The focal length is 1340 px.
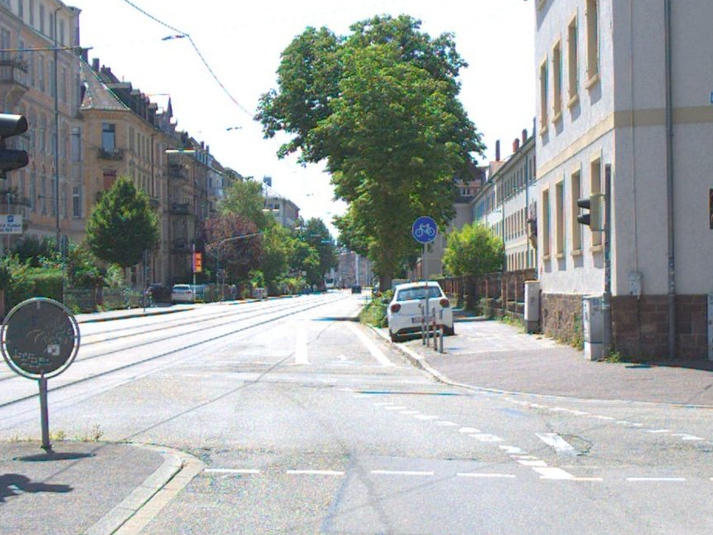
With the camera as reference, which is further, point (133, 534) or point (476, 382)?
point (476, 382)

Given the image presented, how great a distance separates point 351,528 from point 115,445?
13.8 ft

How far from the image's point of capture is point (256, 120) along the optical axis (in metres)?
61.0

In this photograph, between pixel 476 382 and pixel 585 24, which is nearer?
pixel 476 382

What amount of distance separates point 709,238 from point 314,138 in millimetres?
44186

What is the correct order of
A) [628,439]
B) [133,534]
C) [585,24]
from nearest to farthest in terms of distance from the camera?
[133,534] → [628,439] → [585,24]

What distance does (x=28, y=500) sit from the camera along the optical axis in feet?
31.0

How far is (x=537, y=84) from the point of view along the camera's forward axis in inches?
1368

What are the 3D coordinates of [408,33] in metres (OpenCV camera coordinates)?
(2.44, -10.45, 63.32)

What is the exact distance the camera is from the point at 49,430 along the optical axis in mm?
13997

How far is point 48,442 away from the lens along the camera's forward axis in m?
12.0

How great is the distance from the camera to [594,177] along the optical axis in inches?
1018

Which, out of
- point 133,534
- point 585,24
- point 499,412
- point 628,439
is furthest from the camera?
point 585,24

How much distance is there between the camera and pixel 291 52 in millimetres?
62680

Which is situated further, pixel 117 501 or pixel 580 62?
pixel 580 62

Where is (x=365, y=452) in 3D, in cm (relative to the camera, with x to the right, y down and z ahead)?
(8, 161, 1228)

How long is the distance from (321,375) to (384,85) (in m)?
31.3

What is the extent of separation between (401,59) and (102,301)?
23940mm

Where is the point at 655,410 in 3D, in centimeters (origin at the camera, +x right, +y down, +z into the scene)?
(375, 171, 1675)

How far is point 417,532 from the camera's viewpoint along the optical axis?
8488mm

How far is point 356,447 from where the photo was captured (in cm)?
1256

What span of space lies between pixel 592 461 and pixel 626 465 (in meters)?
0.33

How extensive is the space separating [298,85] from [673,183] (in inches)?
1517
